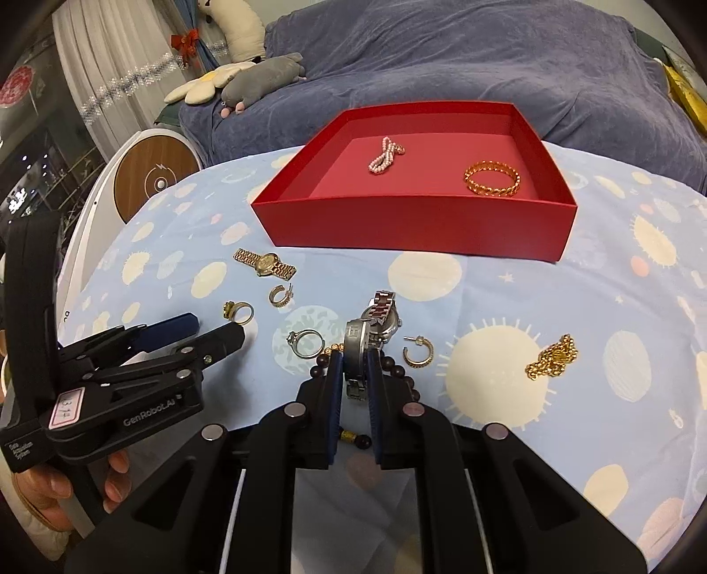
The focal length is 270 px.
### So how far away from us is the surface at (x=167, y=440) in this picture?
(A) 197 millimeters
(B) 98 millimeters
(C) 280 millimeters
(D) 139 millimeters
D

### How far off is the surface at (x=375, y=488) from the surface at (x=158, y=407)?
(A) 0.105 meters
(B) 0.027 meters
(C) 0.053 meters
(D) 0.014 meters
A

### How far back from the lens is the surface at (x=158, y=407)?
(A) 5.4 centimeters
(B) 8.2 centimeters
B

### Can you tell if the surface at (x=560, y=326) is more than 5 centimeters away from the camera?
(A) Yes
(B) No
A

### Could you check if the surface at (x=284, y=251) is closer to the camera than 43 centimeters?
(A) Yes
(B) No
A

